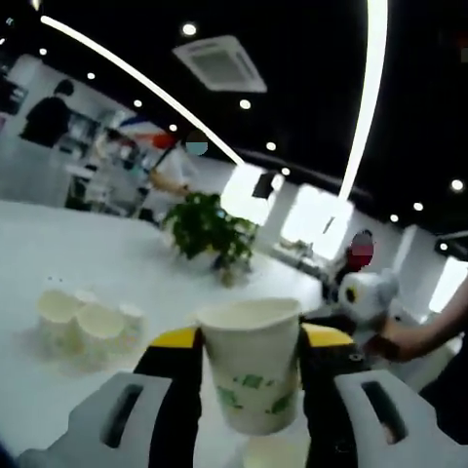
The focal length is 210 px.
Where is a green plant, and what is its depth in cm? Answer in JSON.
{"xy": [203, 228], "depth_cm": 71.7}
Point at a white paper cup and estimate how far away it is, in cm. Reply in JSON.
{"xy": [101, 324], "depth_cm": 22.1}
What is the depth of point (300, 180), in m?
5.276
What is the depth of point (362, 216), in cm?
468.5
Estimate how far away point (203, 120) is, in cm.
429.2
